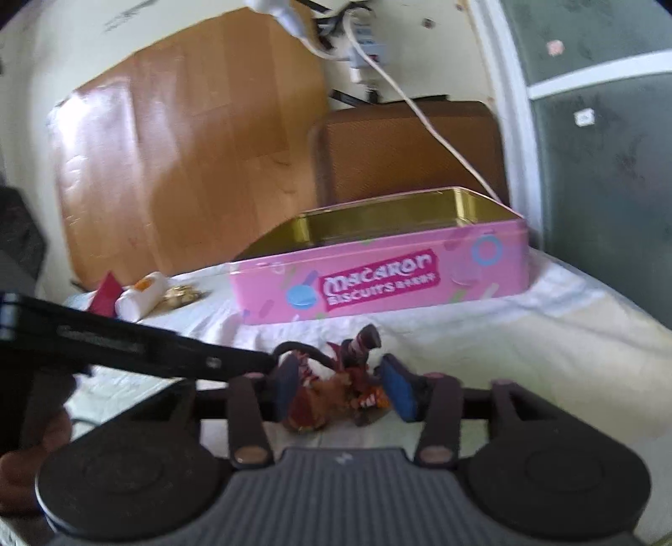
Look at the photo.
In this picture, how far from the camera is point (505, 212), in inches? -> roughly 12 inches
In this picture, how far from the camera is point (380, 329), in inches? -> roughly 10 inches
In this picture, how far from the camera is point (227, 33), in inches? -> roughly 17 inches
In this picture, how far from the camera is point (585, 402), in inches? -> roughly 5 inches
In this picture, how far from the camera is point (141, 117), in inches? -> roughly 19 inches
